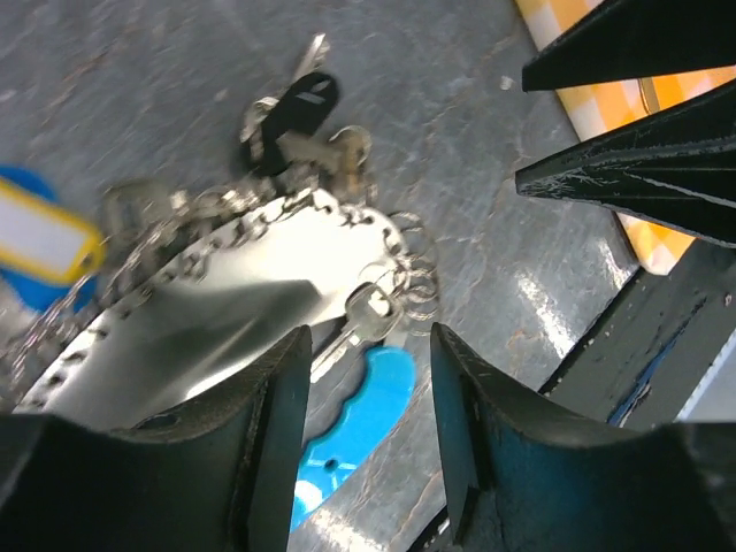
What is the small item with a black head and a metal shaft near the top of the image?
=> It is a key.
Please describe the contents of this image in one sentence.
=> Black gripper fingers are positioned above a grey surface holding several keys, a chain, a shiny metal piece and some brightly coloured items.
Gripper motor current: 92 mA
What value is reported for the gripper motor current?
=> 92 mA
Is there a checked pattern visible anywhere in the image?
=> Yes, there is.
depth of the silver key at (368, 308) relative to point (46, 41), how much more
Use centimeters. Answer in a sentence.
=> It's 6.2 centimetres farther away.
